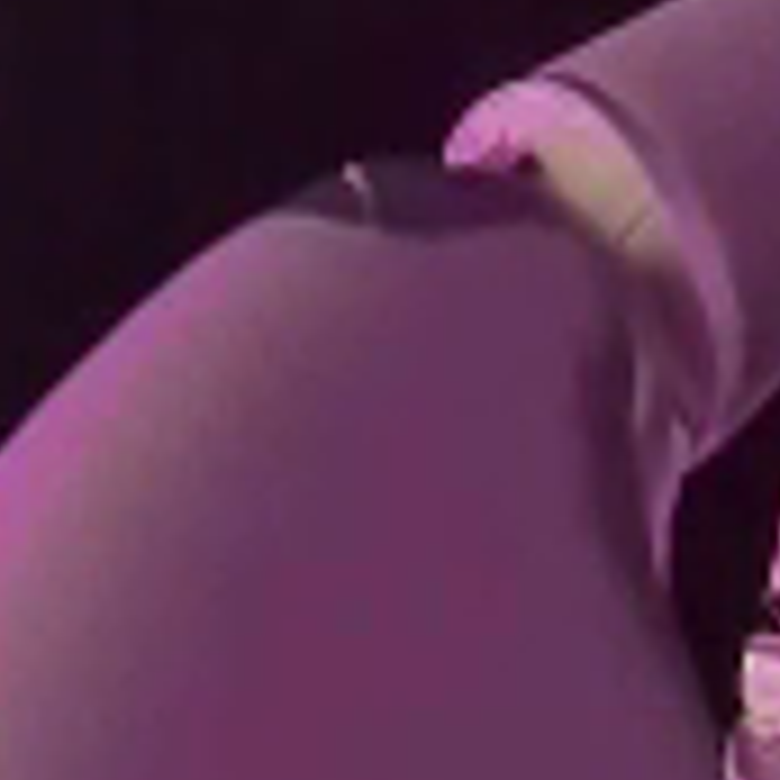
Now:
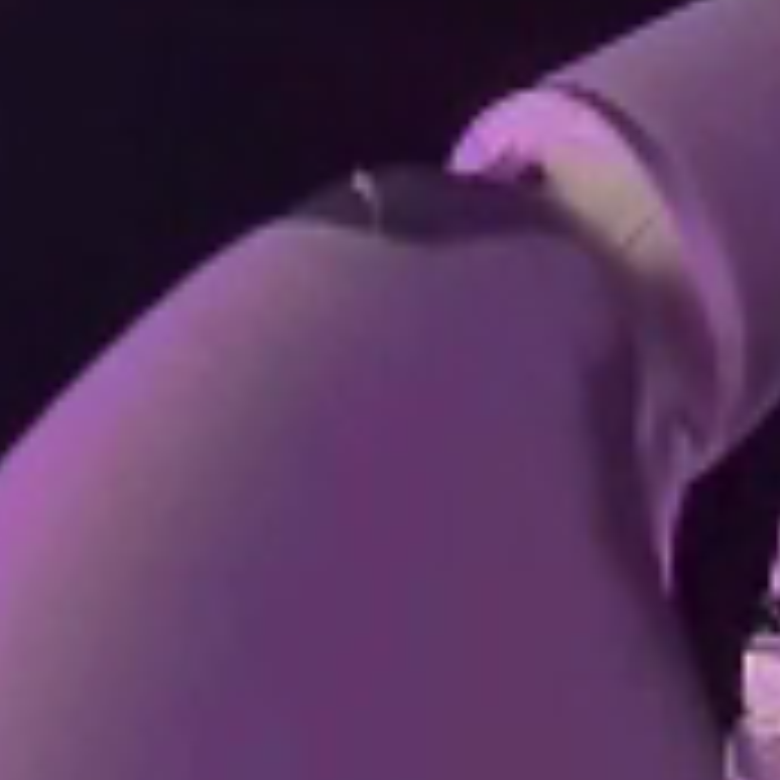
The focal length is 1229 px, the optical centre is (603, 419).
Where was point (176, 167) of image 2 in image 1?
[206, 105]
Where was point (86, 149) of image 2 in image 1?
[114, 94]
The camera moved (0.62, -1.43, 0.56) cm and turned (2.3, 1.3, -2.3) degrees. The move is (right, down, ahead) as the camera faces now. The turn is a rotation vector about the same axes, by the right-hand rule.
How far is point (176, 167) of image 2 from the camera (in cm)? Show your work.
Same point in image 1: (206, 105)
Lens distortion: too large to triangulate
Estimated depth ≈ 77.9 cm
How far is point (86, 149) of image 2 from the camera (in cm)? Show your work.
Same point in image 1: (114, 94)
Lens distortion: too large to triangulate
Estimated depth ≈ 82.7 cm
